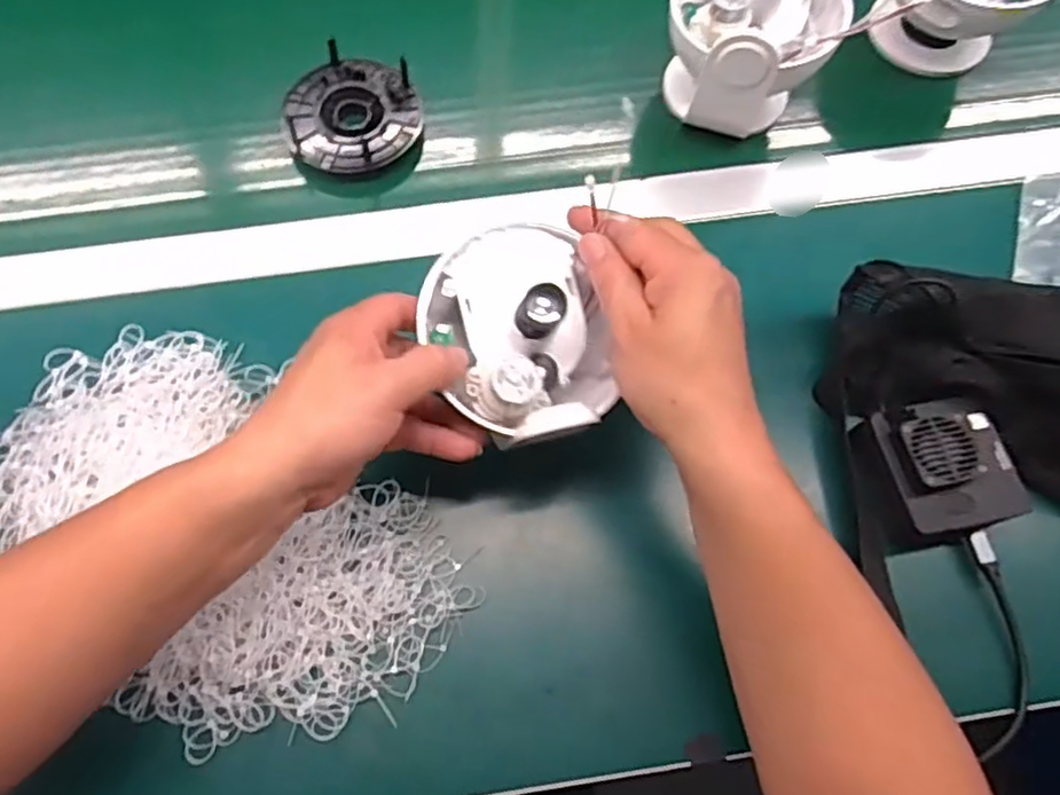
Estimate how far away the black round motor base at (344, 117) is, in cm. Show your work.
Edges: (282, 109), (423, 109)
Real span ≈ 10.6 cm
Apparent span = 423 − 282 = 141 px
Focal length ≈ 730 px
Distance = focal length × real span ÷ apparent span = 730 × 10.6 ÷ 141 = 54.9 cm
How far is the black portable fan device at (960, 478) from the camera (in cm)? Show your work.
Edges: (918, 404), (978, 531)
Real span ≈ 8.4 cm
Apparent span = √((978 − 918)² + (531 − 404)²) = 140 px
Distance = focal length × real span ÷ apparent span = 730 × 8.4 ÷ 140 = 43.8 cm
